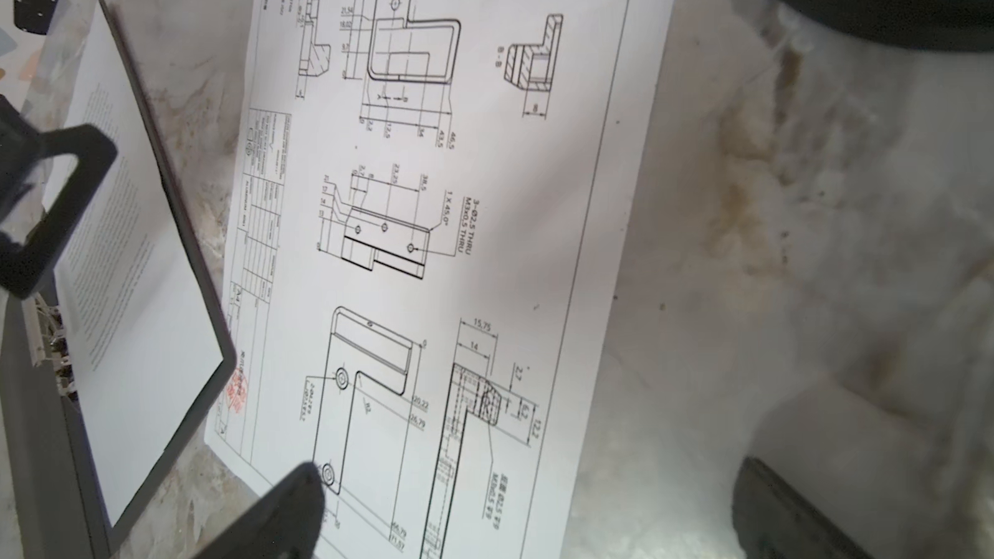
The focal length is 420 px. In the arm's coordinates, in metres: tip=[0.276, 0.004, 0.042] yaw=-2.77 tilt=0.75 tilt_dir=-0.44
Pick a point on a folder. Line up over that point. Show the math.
Folder: pixel (199, 326)
Going straight down, the gripper lands at: (574, 441)
Offset right in the picture ~ -0.225 m
Offset up in the picture ~ 0.016 m
Picture right, in the arm's axes = (cos(yaw), sin(yaw)) = (cos(-2.77), sin(-2.77)) = (-0.932, -0.363)
Picture up, in the arm's axes = (-sin(yaw), cos(yaw)) = (0.363, -0.932)
Move = offset right * picture right + offset up * picture up = -0.225 * (-0.932, -0.363) + 0.016 * (0.363, -0.932) = (0.216, 0.067) m
Target = tip + move = (0.276, 0.004) + (0.216, 0.067) = (0.492, 0.071) m
Length of the move = sqrt(0.216**2 + 0.067**2) = 0.226 m
Lined up before the move (within 0.02 m)? 0.226 >= 0.02, so no
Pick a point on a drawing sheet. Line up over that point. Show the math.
Drawing sheet: pixel (458, 197)
Going straight down, the gripper lands at: (574, 441)
Offset right in the picture ~ -0.039 m
Offset up in the picture ~ 0.067 m
Picture right, in the arm's axes = (cos(yaw), sin(yaw)) = (cos(-2.77), sin(-2.77)) = (-0.932, -0.363)
Picture up, in the arm's axes = (-sin(yaw), cos(yaw)) = (0.363, -0.932)
Move = offset right * picture right + offset up * picture up = -0.039 * (-0.932, -0.363) + 0.067 * (0.363, -0.932) = (0.061, -0.048) m
Target = tip + move = (0.276, 0.004) + (0.061, -0.048) = (0.337, -0.044) m
Length of the move = sqrt(0.061**2 + (-0.048)**2) = 0.078 m
Lined up before the move (within 0.02 m)? 0.078 >= 0.02, so no
